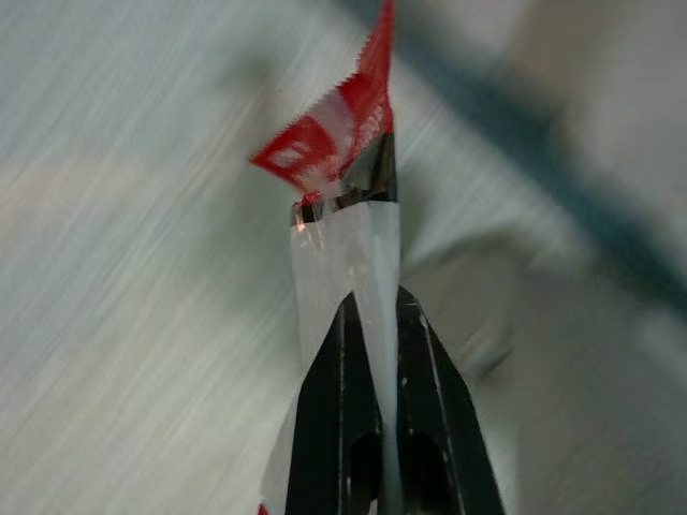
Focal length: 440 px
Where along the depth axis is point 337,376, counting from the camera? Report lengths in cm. The camera is 7.6 centimetres from point 337,376.
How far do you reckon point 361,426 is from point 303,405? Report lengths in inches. Roughly 0.4 inches in a straight line.
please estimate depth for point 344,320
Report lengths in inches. Maybe 3.3 inches.
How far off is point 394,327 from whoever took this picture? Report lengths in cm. Approximately 7.8 centimetres.
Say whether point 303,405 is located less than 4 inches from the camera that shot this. Yes.
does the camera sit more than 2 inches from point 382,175 Yes.
